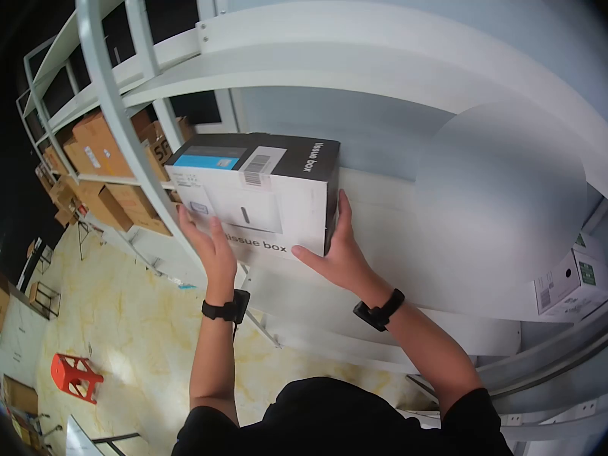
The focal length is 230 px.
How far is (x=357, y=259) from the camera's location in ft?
1.188

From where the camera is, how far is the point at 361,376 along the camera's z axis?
46.72 inches

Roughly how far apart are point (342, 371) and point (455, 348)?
1.115 m

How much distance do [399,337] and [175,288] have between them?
77.60 inches

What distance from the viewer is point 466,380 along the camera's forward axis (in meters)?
0.246

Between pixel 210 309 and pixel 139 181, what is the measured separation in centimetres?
26.1

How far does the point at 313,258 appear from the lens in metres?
0.367

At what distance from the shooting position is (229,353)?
0.375 metres

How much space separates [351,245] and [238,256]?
254mm

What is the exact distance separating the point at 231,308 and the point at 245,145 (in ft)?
0.940

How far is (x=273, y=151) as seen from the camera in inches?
13.26

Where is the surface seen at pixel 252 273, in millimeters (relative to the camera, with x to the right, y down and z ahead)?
(-193, 169, 849)

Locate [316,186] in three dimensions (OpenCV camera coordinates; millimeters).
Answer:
(16, -54, 303)

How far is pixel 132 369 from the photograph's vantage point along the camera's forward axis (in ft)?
3.900

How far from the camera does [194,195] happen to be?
1.278 ft

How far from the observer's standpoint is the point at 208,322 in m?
0.367

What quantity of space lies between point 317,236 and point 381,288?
0.136m

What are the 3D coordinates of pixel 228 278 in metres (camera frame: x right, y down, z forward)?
(-0.132, 0.088, 0.385)
